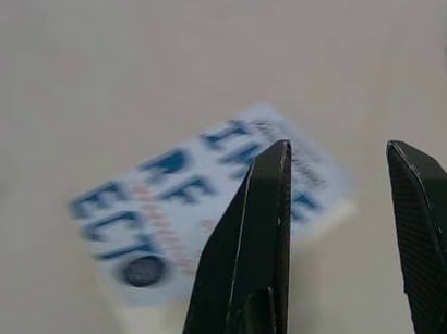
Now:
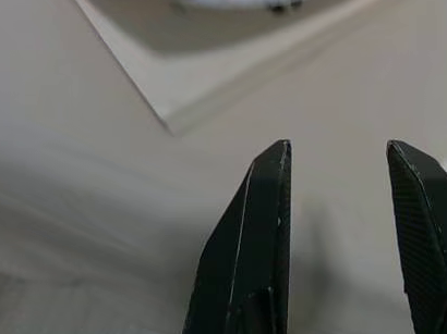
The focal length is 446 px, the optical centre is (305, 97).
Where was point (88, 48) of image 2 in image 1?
[90, 283]
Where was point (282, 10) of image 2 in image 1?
hidden
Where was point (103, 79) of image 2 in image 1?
[98, 314]
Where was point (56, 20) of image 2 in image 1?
[67, 256]
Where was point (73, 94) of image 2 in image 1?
[75, 327]
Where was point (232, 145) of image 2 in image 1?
out of view
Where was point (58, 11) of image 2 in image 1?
[70, 247]
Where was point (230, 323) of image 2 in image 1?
on the gripper
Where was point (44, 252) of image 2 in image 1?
out of view
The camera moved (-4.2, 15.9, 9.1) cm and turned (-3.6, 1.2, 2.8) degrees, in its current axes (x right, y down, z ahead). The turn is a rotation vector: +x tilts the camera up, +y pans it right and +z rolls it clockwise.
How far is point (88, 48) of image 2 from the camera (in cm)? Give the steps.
In image 1: (90, 283)
Lens distortion: small
Without the rotation = (90, 283) rotated by (3.6, -1.2, -2.8) degrees = (92, 263)
Shift in y = 263 − 48 = 215 px
Pixels from centre = 263 − 97 = 166 px
Depth = (focal length × move down − pixels from centre × move ahead) ÷ shift = (446 × 15.9 − 166 × 9.1) ÷ 215 = (7091.4 − 1510.6) ÷ 215 = 5580.8 ÷ 215 = 26.0 cm
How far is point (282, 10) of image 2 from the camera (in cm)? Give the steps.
In image 1: hidden, so can't triangulate
Depth ≈ 26.6 cm
